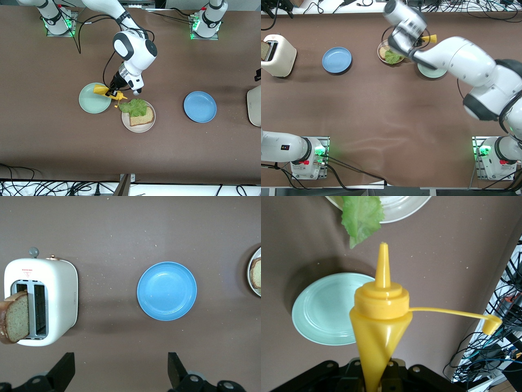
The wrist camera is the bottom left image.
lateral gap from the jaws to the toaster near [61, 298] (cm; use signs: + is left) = 17.0
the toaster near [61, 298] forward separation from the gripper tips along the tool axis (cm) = 24.4
